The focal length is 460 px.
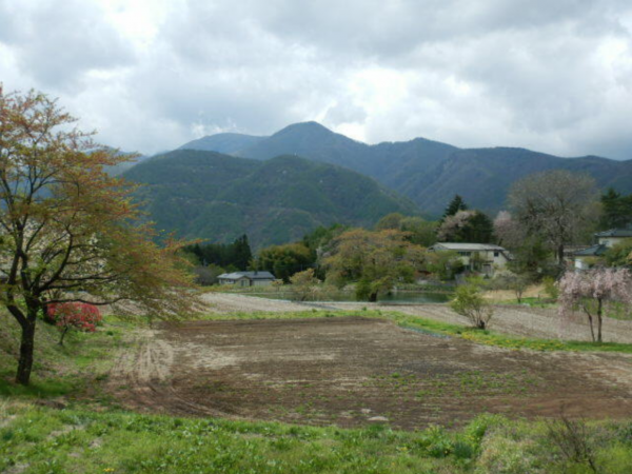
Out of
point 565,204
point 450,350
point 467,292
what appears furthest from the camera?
point 565,204

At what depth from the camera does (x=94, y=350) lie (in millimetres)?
16516

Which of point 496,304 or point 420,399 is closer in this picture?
point 420,399

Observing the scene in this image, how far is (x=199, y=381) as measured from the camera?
508 inches

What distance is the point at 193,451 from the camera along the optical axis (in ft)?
21.2

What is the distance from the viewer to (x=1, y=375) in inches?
438

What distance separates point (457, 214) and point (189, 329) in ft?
206

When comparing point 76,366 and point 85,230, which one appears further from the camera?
point 76,366

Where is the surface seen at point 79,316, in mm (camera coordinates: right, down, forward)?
(-8409, 2828, 16531)

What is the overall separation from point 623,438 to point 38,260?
38.8 feet

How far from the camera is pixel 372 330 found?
2317 centimetres

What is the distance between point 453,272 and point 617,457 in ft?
195

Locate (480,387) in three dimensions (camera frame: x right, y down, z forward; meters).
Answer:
(4.35, 3.96, 12.27)

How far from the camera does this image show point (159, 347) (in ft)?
59.4

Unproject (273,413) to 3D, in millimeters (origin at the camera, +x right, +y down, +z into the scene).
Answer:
(-918, 3798, 10008)

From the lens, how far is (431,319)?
28.2 meters

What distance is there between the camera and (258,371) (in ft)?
46.6

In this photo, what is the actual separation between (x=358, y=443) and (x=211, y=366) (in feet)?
29.3

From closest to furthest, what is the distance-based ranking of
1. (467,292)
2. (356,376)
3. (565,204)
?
(356,376)
(467,292)
(565,204)

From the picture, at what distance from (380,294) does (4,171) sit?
4488 centimetres

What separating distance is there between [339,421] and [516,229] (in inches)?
2013

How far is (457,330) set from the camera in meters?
23.0

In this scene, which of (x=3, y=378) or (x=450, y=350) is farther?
(x=450, y=350)
